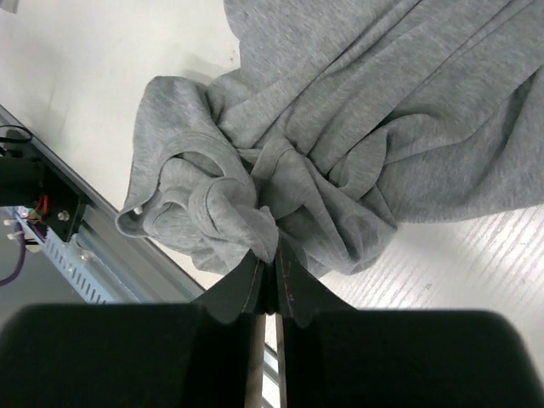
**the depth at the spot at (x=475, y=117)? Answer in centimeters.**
19.2

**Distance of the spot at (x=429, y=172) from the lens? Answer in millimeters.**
220

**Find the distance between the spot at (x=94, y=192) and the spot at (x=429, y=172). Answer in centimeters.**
36.3

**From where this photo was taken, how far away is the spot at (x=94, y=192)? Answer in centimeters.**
39.5

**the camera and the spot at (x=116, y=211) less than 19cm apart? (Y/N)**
N

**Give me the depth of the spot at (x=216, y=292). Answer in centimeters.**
8.7

